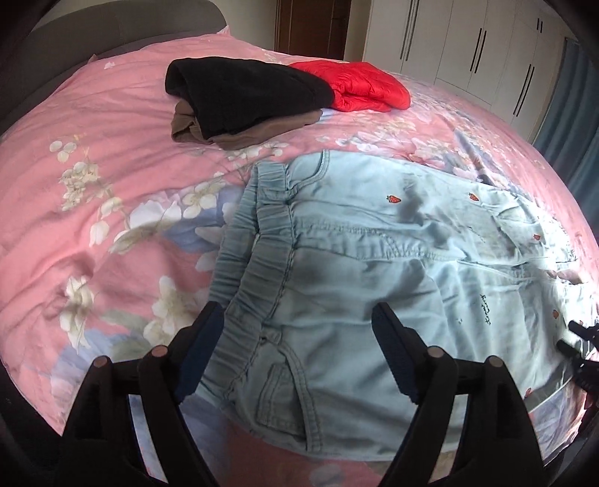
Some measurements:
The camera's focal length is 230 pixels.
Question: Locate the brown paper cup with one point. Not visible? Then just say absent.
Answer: absent

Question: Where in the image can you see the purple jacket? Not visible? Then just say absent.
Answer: absent

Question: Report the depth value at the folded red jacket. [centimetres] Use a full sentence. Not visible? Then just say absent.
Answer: The distance from the camera to the folded red jacket is 36.9 centimetres.

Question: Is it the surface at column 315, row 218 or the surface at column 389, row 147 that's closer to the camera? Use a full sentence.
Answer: Of the two, the surface at column 315, row 218 and the surface at column 389, row 147, the one nearest the camera is the surface at column 315, row 218.

